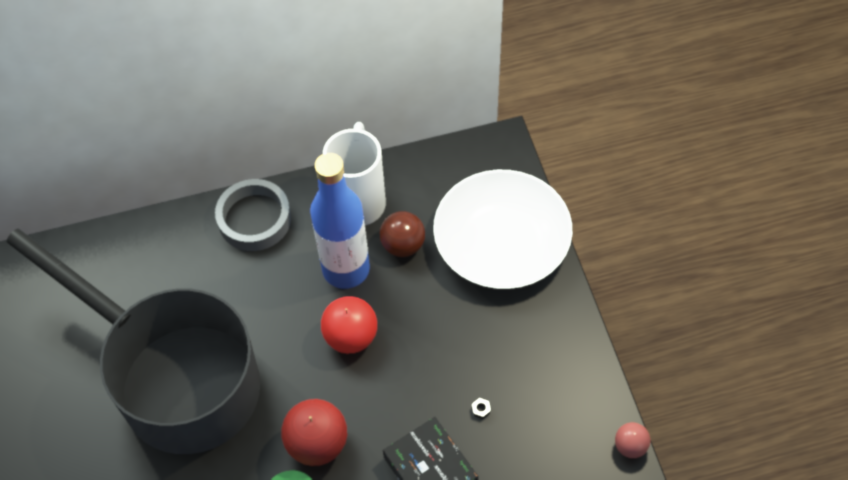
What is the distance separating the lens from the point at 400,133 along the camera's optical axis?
1.830 meters

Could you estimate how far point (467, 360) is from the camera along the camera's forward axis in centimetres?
146.0

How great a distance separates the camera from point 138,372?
1.457 meters

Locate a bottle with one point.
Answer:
[339, 226]

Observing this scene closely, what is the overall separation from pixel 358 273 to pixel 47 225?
0.558 m

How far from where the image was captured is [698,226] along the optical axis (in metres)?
2.259

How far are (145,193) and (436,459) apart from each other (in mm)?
671

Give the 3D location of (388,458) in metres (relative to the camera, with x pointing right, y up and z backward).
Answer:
(-0.040, -0.247, -1.371)

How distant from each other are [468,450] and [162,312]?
39.6 centimetres

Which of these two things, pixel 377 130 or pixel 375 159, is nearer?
pixel 375 159

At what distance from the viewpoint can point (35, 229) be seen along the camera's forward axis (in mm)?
1783

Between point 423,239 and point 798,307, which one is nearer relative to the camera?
point 423,239

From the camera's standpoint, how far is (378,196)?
1.526 metres

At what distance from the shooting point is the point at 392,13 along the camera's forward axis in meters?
1.597

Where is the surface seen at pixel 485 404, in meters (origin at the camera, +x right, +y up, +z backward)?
(0.072, -0.192, -1.420)

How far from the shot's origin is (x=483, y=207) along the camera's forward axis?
1561 millimetres

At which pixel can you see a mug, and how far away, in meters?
[358,160], 1.549 meters

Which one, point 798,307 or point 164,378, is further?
point 798,307

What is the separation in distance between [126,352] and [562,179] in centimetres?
110.4
